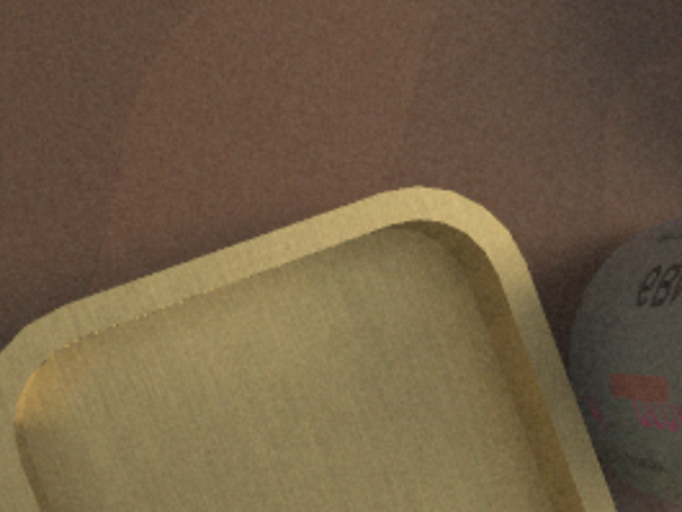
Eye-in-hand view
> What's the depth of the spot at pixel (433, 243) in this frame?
25.1 centimeters
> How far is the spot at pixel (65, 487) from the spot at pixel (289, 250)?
6.4 centimeters
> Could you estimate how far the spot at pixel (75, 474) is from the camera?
23.5 centimeters
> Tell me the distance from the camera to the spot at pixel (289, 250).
22.4 centimeters
